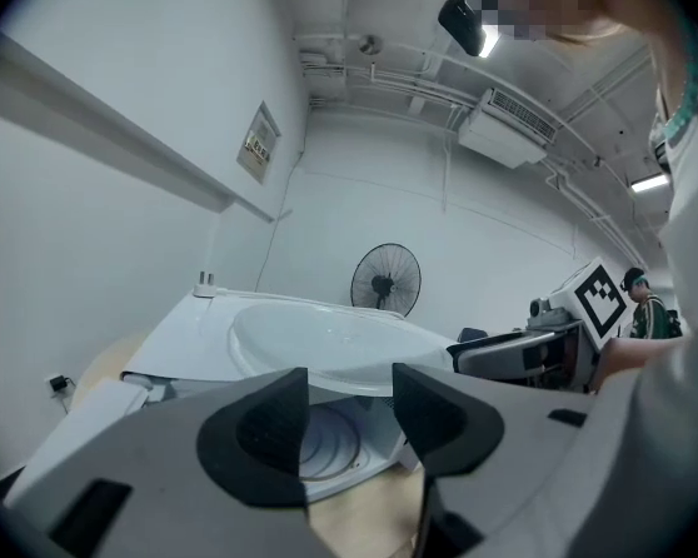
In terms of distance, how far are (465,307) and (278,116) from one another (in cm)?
270.4

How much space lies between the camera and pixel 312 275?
1.905m

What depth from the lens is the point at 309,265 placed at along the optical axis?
1.903 m

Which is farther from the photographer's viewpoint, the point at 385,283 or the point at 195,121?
the point at 385,283

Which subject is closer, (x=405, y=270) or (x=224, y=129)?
(x=224, y=129)

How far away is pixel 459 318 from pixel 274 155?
2542 mm

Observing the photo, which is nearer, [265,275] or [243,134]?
[243,134]

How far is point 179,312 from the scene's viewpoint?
0.178 meters

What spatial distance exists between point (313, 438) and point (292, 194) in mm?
2095

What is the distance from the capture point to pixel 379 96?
169.2 cm

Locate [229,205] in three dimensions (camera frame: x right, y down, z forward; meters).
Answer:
(-0.901, -0.546, 1.221)

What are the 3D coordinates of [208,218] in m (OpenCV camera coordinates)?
(-1.001, -0.423, 1.117)

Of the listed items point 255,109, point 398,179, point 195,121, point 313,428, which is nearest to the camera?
point 313,428

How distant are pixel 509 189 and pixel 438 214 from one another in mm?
1222

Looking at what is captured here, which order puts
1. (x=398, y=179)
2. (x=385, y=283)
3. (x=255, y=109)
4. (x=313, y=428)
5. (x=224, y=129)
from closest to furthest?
(x=313, y=428) < (x=224, y=129) < (x=255, y=109) < (x=385, y=283) < (x=398, y=179)

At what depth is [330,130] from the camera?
1.884 meters

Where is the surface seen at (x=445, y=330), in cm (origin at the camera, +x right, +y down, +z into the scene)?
(107.4, 58.4, 193.9)

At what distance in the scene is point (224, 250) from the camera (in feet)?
4.223

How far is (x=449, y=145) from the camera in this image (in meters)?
1.859

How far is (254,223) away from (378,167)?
1.451m

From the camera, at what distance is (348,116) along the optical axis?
6.115 feet

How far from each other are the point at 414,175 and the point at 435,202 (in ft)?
1.265

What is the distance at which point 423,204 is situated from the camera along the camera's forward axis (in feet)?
6.281
